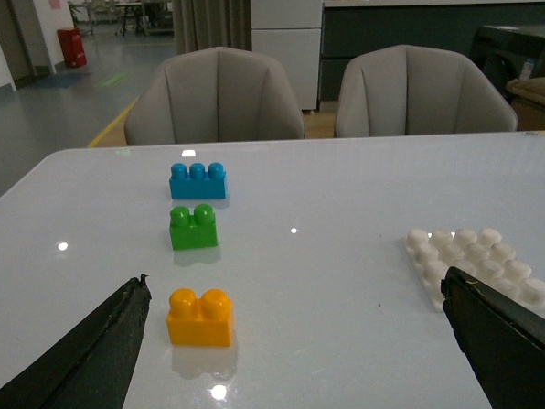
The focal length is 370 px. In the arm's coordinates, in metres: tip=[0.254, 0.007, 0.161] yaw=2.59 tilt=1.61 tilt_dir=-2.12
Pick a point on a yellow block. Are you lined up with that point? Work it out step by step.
Yellow block: pixel (201, 317)
Spot straight below the gripper: below the picture
Offset right in the picture ≈ -0.055 m
Offset up in the picture ≈ 0.188 m
Picture right, in the arm's axes = (cos(yaw), sin(yaw)) = (cos(2.59), sin(2.59)) = (-0.852, 0.524)
Picture up, in the arm's axes = (-sin(yaw), cos(yaw)) = (-0.524, -0.852)
Move = offset right × picture right + offset up × picture up = -0.055 × (-0.852, 0.524) + 0.188 × (-0.524, -0.852) = (-0.052, -0.189) m
Target = tip + move = (0.254, 0.007) + (-0.052, -0.189) = (0.202, -0.182) m
Length of the move = √((-0.052)² + (-0.189)²) = 0.196 m
Lined up (within 0.02 m)? 0.196 ≥ 0.02, so no
